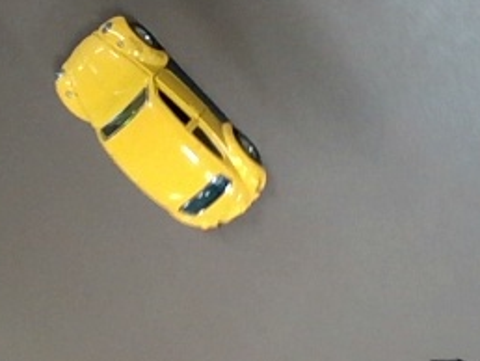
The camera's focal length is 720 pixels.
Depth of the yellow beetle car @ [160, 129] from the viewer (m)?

0.294 meters.

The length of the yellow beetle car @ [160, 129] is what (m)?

0.097 meters.

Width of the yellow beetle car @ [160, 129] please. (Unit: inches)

1.8 inches.

